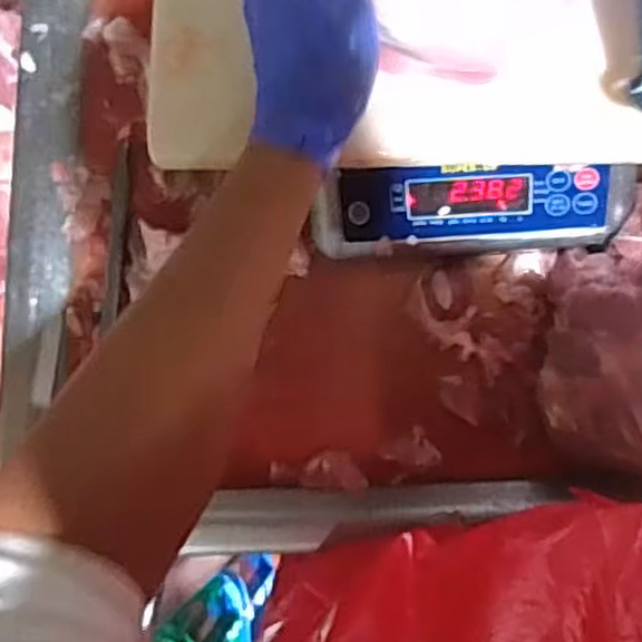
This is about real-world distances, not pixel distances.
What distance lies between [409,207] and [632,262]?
15.6 centimetres

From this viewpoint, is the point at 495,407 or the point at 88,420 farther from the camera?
the point at 495,407

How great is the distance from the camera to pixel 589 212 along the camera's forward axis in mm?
540

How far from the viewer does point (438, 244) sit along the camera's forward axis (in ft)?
1.863

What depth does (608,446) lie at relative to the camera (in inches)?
20.75

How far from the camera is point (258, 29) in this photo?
395mm

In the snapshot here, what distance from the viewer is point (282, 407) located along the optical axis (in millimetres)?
608

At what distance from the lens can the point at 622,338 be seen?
20.24 inches

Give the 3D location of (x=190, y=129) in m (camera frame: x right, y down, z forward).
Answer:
(-0.075, -0.113, 0.479)

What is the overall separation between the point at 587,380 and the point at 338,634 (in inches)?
10.66

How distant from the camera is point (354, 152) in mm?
466

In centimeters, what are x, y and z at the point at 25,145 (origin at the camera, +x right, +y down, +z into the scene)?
(-21.6, -13.2, 62.2)

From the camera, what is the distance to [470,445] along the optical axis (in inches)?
22.97

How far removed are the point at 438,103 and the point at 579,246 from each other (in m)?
0.176

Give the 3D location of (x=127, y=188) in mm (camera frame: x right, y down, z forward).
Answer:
(-143, -101, 627)

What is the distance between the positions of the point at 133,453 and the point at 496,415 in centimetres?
29.9

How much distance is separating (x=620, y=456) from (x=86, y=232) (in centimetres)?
40.9

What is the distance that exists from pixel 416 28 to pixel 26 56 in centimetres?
34.7

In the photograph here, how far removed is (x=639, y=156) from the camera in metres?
0.456
